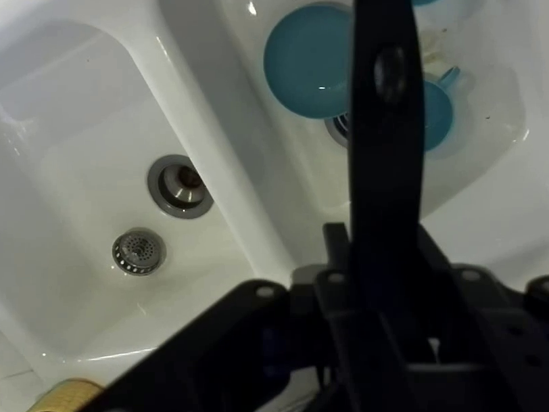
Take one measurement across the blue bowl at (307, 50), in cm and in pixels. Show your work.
Actual size ≈ 14.0 cm
Edge pixels: (304, 116), (308, 5)
Size in pixels = √((308 − 304)² + (116 − 5)²) = 111 px
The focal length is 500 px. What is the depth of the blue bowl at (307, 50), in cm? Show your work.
Depth = focal length × actual size ÷ size in pixels = 500 × 14.0 ÷ 111 = 63.1 cm
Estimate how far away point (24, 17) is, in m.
0.504
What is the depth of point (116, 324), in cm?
79.0
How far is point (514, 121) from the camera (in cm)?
66.4
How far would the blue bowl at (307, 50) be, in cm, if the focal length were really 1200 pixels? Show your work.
Depth = focal length × actual size ÷ size in pixels = 1200 × 14.0 ÷ 111 = 151.4 cm
